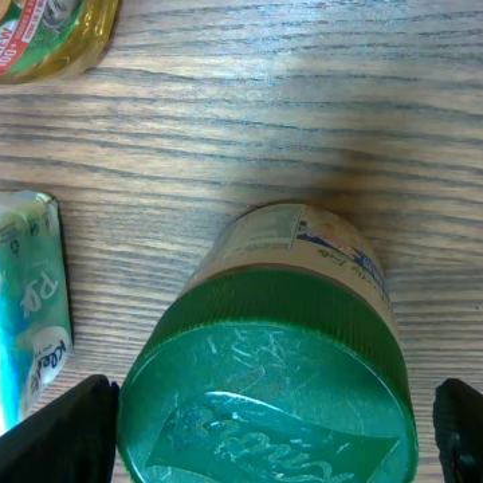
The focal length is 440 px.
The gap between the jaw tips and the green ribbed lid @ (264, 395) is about 0.014 meters.
